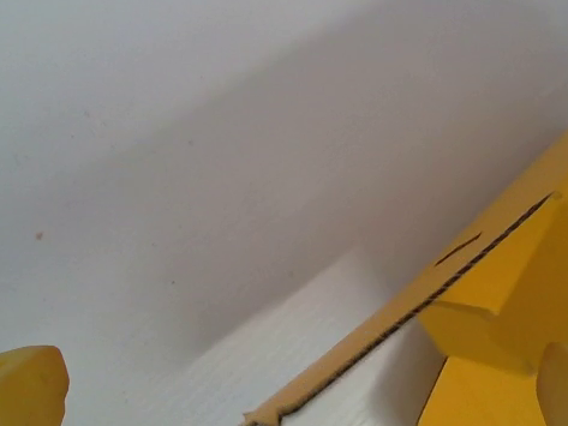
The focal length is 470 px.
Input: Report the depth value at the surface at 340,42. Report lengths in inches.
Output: around 11 inches
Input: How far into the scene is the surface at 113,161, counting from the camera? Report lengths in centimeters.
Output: around 22 centimeters
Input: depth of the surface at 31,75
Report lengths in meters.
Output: around 0.22 meters
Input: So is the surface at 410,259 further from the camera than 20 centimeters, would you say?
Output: yes
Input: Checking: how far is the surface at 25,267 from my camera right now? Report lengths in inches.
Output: around 8 inches
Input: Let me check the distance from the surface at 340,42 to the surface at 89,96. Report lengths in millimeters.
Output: around 142 millimeters
